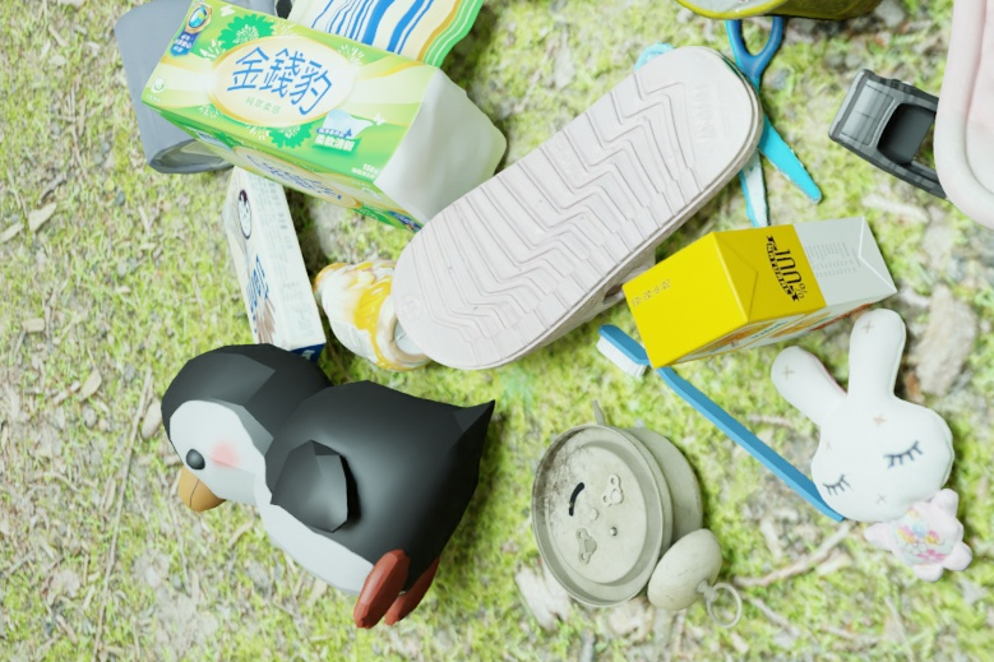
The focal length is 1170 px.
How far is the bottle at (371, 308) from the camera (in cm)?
73.2
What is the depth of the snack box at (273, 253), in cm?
78.4
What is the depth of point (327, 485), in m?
0.62
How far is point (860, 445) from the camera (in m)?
0.53
